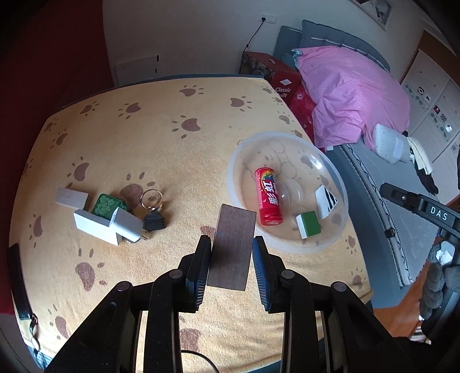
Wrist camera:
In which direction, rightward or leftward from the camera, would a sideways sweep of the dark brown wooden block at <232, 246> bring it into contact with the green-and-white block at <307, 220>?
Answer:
rightward
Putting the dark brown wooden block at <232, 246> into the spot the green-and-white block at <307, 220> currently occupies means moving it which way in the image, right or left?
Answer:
right
